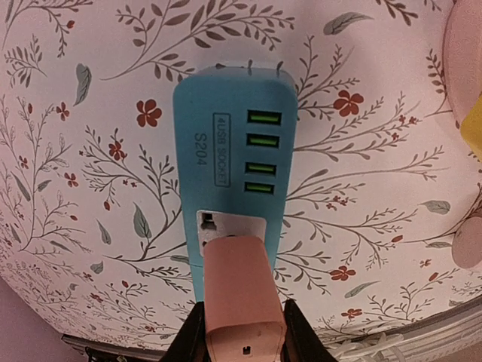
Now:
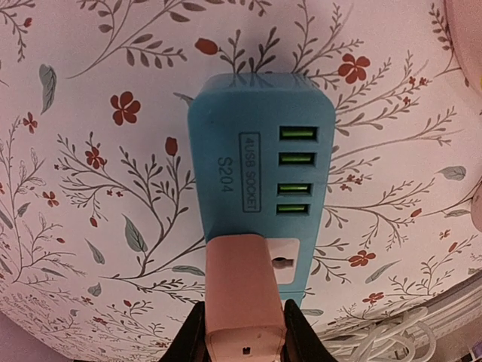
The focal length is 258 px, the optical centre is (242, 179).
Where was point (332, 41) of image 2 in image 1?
[331, 78]
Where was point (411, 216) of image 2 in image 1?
[392, 241]
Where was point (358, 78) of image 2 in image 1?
[350, 112]
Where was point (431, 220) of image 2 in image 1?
[412, 248]
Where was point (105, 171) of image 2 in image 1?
[124, 163]
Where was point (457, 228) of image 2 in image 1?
[438, 259]
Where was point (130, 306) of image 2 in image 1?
[127, 287]
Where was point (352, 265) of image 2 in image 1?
[332, 278]
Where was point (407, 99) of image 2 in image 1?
[395, 134]
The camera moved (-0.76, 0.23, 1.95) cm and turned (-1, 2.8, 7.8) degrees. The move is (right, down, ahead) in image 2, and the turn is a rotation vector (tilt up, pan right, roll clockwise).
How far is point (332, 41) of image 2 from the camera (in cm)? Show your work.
Same point in image 1: (331, 78)
Lens distortion: too large to triangulate
Depth by eye ≈ 9.1 cm
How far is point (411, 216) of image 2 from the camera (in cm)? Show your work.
Same point in image 1: (392, 241)
Lens distortion: too large to triangulate
Depth by eye ≈ 13.7 cm
